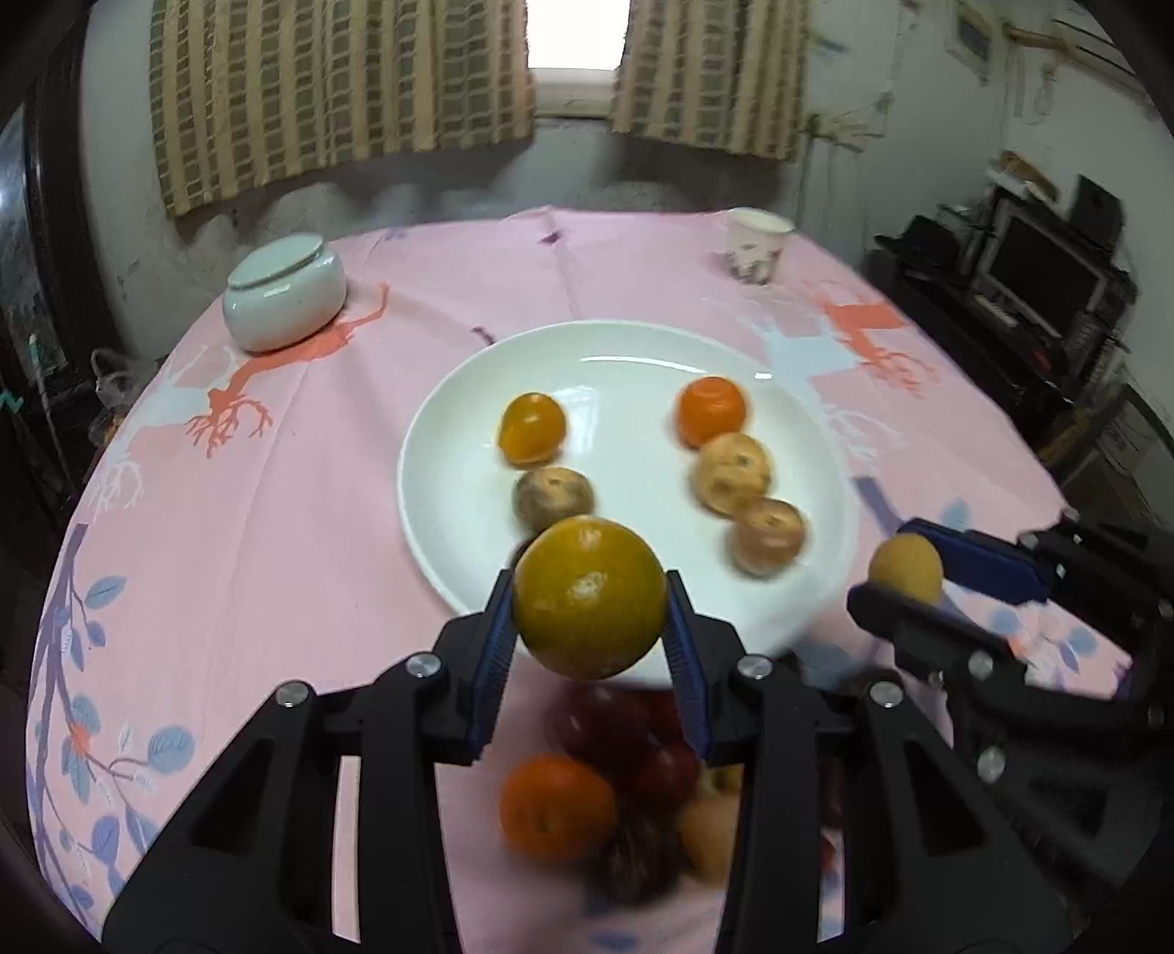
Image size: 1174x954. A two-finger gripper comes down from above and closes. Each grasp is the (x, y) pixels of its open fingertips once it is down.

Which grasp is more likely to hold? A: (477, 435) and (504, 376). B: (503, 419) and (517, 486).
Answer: B

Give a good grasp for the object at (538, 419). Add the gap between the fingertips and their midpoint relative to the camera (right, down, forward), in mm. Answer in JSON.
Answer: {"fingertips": [[483, 429], [590, 462]], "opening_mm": 70, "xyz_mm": [-31, -12, 266]}

